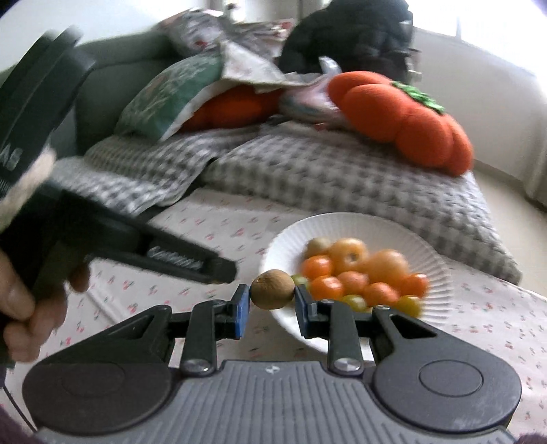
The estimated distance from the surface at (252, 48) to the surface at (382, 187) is 89.4cm.
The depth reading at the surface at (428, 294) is 23.6cm.
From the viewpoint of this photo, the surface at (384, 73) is 77.8cm away.
